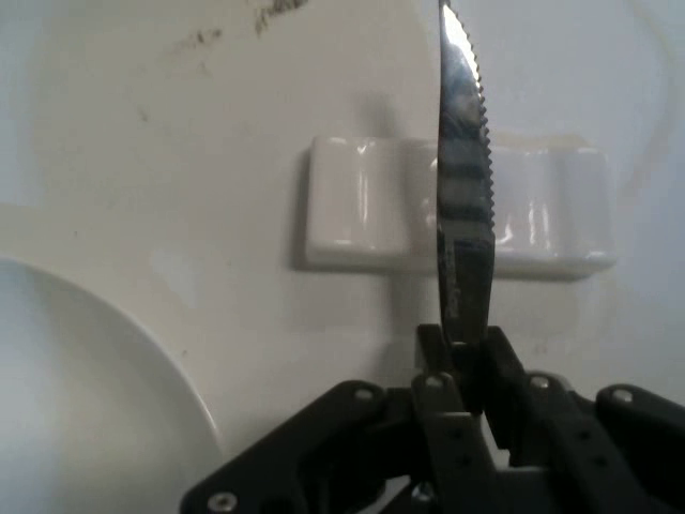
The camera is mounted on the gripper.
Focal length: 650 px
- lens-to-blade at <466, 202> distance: 0.17 metres
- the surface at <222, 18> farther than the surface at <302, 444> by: 0.11 metres
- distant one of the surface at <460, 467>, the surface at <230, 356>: The surface at <230, 356>
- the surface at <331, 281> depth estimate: 0.22 metres
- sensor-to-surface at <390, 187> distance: 0.21 metres
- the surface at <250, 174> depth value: 0.22 metres
